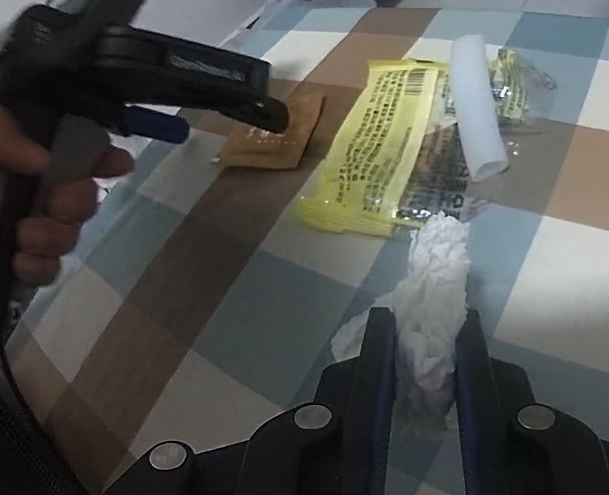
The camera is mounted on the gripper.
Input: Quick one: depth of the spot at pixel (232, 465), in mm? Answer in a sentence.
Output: Looking through the camera, the spot at pixel (232, 465) is about 78 mm away.
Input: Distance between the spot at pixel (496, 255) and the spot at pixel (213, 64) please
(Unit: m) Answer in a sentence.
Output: The 3D distance between the spot at pixel (496, 255) and the spot at pixel (213, 64) comes to 0.145 m.
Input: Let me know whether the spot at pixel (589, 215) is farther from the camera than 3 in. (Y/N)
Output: Y
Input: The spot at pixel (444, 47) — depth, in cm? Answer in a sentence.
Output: The spot at pixel (444, 47) appears at a camera distance of 29.1 cm.
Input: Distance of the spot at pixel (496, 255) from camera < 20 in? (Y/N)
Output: Y
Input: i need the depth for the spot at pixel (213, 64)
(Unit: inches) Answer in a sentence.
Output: The camera is separated from the spot at pixel (213, 64) by 7.5 in.
